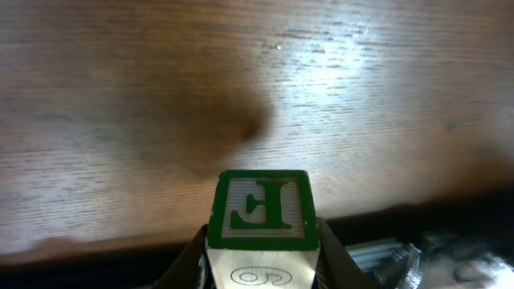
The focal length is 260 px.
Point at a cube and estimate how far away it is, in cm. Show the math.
Location: (263, 235)
Opposite edges: (208, 229), (317, 229)
Size in the image = 317 - 208 = 109 px
Actual size ≈ 2.9 cm
Depth = focal length × actual size / size in the image = 260 × 2.9 / 109 = 6.9 cm
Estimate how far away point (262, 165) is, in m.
0.110
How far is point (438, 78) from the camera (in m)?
0.093
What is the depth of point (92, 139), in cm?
8.1
